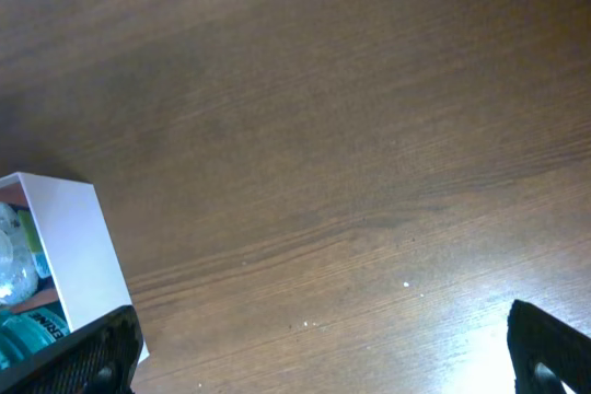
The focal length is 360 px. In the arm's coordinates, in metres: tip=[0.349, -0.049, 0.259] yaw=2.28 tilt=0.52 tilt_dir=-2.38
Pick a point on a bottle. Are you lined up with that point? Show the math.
Bottle: pixel (6, 335)
Spot straight below the gripper: (320, 255)
Error right in the image ~ -0.231 m
Error up in the image ~ -0.053 m
Image right, in the arm's axes = (cos(yaw), sin(yaw)) = (cos(2.28), sin(2.28)) = (-0.651, 0.759)
Image up, in the arm's axes = (-sin(yaw), cos(yaw)) = (-0.759, -0.651)
Move = error right * image right + error up * image up = -0.231 * (-0.651, 0.759) + (-0.053) * (-0.759, -0.651) = (0.191, -0.141) m
New position = tip + move = (0.349, -0.049) + (0.191, -0.141) = (0.540, -0.190) m
Length of the move = sqrt(0.191**2 + (-0.141)**2) = 0.237 m
Lined up (within 0.02 m)? 0.237 >= 0.02, so no
